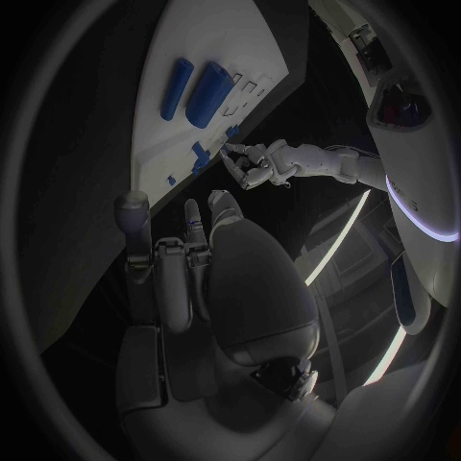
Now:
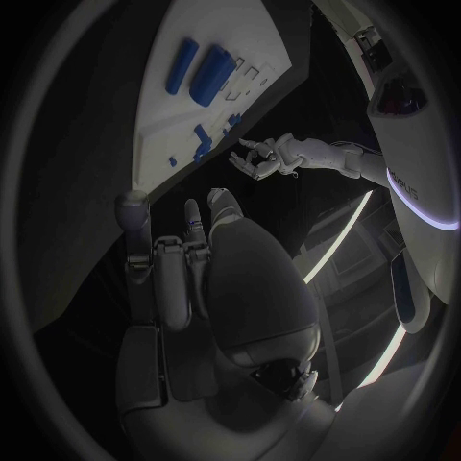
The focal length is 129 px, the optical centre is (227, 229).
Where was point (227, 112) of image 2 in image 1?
[224, 126]
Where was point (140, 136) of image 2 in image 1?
[137, 163]
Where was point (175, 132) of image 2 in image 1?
[172, 153]
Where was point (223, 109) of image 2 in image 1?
[220, 123]
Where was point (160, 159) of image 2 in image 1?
[159, 180]
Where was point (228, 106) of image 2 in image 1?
[225, 120]
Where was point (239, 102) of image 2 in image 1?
[236, 114]
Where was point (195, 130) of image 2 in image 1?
[192, 147]
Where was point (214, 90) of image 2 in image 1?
[211, 112]
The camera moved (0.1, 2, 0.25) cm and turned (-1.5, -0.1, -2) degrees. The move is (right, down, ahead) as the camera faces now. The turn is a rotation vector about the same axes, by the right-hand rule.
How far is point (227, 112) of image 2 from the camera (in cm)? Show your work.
Same point in image 1: (224, 126)
Lens distortion: too large to triangulate
Depth by eye ≈ 27.0 cm
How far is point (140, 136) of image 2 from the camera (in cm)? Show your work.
Same point in image 1: (137, 163)
Lens distortion: too large to triangulate
Depth by eye ≈ 12.0 cm
